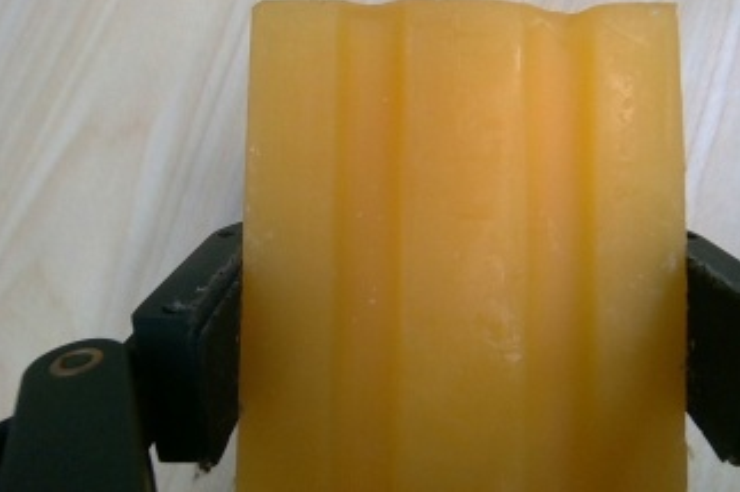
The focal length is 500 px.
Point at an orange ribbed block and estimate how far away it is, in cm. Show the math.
Position in the image: (459, 252)
Opposite edges: (246, 244), (683, 244)
Size in pixels = 683 - 246 = 437 px
Physical size ~ 6.6 cm
Depth = focal length * physical size / size in pixels = 500 * 6.6 / 437 = 7.6 cm
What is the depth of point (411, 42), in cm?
7.3
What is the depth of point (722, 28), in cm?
14.3
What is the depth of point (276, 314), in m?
0.074
